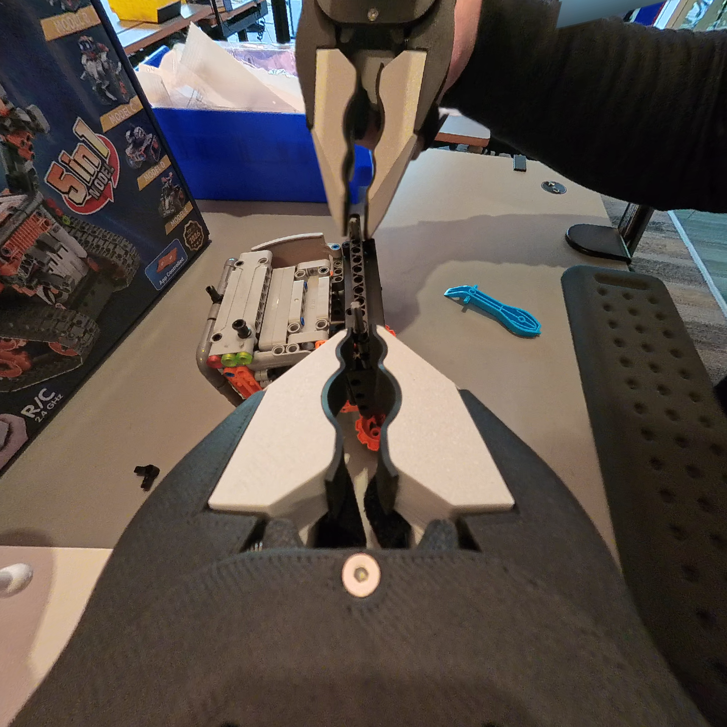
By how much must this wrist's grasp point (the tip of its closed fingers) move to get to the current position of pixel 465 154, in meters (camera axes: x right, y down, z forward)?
(0.167, -0.324, 0.345)

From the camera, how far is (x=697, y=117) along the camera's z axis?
245 mm

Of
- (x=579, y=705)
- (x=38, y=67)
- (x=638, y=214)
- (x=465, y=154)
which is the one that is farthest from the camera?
(x=465, y=154)

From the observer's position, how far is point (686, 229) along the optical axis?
209.9 centimetres

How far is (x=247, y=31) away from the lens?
278.6cm

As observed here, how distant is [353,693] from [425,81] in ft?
0.805

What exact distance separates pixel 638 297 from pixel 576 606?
0.364m

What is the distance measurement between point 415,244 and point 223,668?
1.268ft

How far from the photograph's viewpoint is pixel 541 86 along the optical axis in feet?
0.799

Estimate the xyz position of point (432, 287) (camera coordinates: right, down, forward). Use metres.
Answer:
(0.075, -0.083, 0.331)

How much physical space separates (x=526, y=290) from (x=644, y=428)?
0.167 m

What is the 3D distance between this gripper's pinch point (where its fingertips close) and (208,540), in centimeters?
11.0

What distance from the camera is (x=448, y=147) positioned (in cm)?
137.3

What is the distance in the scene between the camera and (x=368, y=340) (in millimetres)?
152

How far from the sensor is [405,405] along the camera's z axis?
0.089 metres

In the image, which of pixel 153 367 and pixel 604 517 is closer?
pixel 604 517

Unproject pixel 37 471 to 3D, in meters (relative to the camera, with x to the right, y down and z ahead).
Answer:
(-0.235, 0.078, 0.220)

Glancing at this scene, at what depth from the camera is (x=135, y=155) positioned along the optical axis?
0.828ft

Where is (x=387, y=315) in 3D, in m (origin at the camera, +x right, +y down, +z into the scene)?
(0.025, -0.049, 0.308)

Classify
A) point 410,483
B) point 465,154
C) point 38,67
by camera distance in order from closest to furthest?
point 410,483 < point 38,67 < point 465,154

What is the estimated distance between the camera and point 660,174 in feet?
0.909

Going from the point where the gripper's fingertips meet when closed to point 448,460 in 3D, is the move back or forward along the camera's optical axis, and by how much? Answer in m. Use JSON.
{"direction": "back", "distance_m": 0.079}

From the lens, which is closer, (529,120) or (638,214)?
(529,120)

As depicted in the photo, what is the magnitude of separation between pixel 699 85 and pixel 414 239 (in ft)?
0.818

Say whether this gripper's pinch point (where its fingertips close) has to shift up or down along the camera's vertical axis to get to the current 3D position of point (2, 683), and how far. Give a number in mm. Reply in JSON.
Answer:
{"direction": "down", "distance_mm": 183}

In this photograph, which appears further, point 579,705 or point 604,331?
point 604,331

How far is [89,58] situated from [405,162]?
0.757ft
